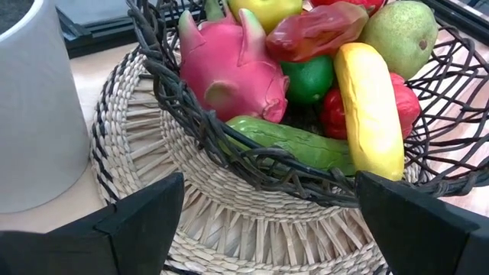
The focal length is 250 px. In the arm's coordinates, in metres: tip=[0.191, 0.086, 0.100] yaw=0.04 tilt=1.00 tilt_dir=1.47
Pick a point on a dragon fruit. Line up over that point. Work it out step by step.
Dragon fruit: pixel (228, 69)
Spot straight below the gripper: (228, 245)
Gap right in the picture ≈ -0.020 m
Gap up in the picture ≈ 0.099 m
Picture right, in the arm's axes = (cos(yaw), sin(yaw)) = (cos(0.04), sin(0.04)) = (0.999, 0.040)
Picture up, in the arm's axes = (-sin(yaw), cos(yaw)) = (-0.040, 0.999)
Move = gap right · picture right + gap up · picture up = -0.020 · (0.999, 0.040) + 0.099 · (-0.040, 0.999) = (-0.024, 0.098) m
New position = tip + move = (0.191, 0.086) + (-0.024, 0.098) = (0.167, 0.184) m
Distance to move = √((-0.024)² + 0.098²) = 0.101 m
Lined up before moving (within 0.02 m)? 0.101 ≥ 0.02, so no
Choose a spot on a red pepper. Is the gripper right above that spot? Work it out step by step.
Red pepper: pixel (317, 30)
Spot straight below the gripper: (228, 245)
Gap right in the picture ≈ 0.044 m
Gap up in the picture ≈ 0.135 m
Picture right, in the arm's axes = (cos(yaw), sin(yaw)) = (cos(0.04), sin(0.04)) = (0.999, 0.040)
Picture up, in the arm's axes = (-sin(yaw), cos(yaw)) = (-0.040, 0.999)
Move = gap right · picture right + gap up · picture up = 0.044 · (0.999, 0.040) + 0.135 · (-0.040, 0.999) = (0.039, 0.137) m
New position = tip + move = (0.191, 0.086) + (0.039, 0.137) = (0.230, 0.223) m
Distance to move = √(0.039² + 0.137²) = 0.142 m
Lined up (within 0.02 m)? 0.142 ≥ 0.02, so no
